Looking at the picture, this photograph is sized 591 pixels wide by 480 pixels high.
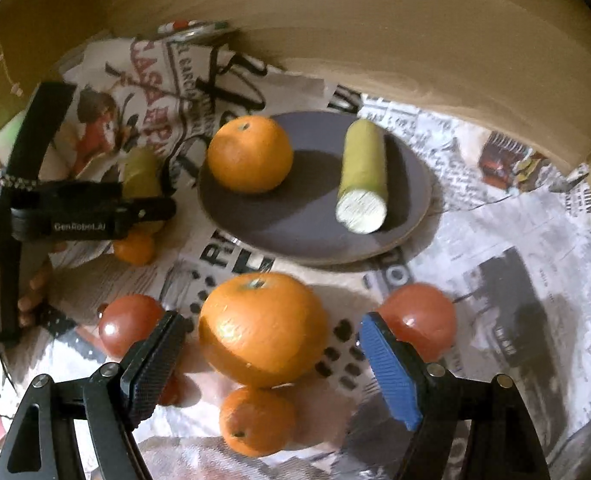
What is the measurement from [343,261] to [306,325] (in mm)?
59

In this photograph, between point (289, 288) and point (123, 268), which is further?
point (123, 268)

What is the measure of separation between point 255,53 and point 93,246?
31.2cm

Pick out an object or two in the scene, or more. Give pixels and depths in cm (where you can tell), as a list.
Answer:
- grey plate (305,226): 19.0 cm
- big orange (263,329): 10.1 cm
- wooden wall (408,29)
- smaller orange (258,421): 9.2 cm

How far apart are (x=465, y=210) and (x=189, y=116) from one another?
1.039 feet

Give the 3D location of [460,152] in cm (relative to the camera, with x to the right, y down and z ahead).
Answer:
(20.1, -10.6, 26.3)

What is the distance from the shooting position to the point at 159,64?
218mm

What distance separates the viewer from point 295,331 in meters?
0.103

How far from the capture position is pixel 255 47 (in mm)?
288

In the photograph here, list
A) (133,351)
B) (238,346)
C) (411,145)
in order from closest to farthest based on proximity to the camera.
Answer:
(133,351) < (238,346) < (411,145)

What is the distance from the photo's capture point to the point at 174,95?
0.254 meters

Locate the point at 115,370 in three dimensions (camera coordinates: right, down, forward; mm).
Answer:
(-56, 41, 62)

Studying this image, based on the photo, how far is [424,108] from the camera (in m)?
0.268

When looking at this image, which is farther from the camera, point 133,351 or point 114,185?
point 114,185

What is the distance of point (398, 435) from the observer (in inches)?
4.18

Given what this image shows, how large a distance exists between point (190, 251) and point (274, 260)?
0.219ft

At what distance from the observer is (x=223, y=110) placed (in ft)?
0.948

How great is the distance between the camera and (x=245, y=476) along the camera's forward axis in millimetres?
96
